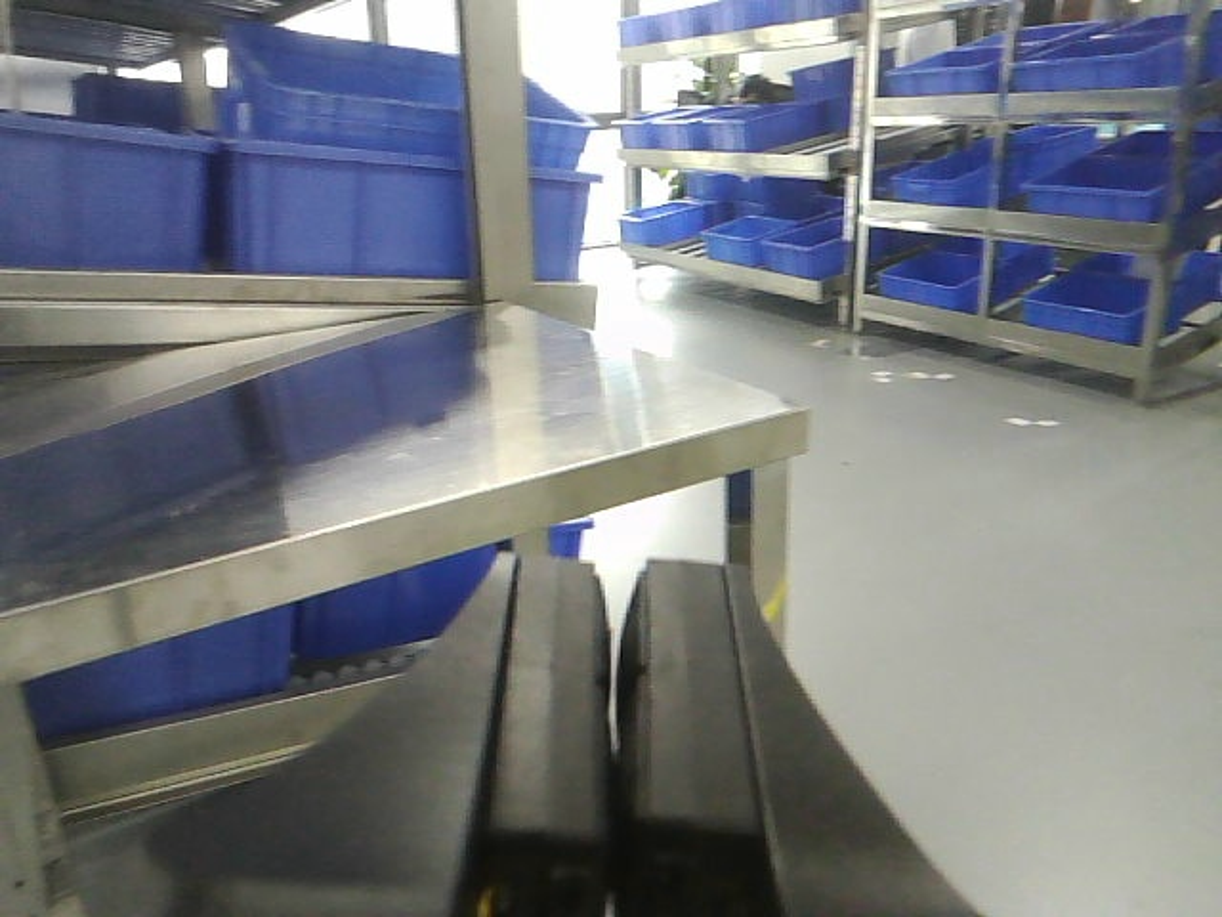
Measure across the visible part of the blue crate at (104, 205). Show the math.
Actual size ≈ 14.2 cm
Edges: (102, 268), (108, 125)
Size in pixels = sqrt((108 - 102)^2 + (268 - 125)^2) = 143 px
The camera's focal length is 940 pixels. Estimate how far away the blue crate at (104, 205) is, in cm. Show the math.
Depth = focal length * actual size / size in pixels = 940 * 14.2 / 143 = 93.3 cm
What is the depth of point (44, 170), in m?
0.953
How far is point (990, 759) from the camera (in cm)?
140.9
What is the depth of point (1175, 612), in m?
1.759
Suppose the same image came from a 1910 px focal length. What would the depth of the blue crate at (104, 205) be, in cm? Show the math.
Depth = focal length * actual size / size in pixels = 1910 * 14.2 / 143 = 189.7 cm
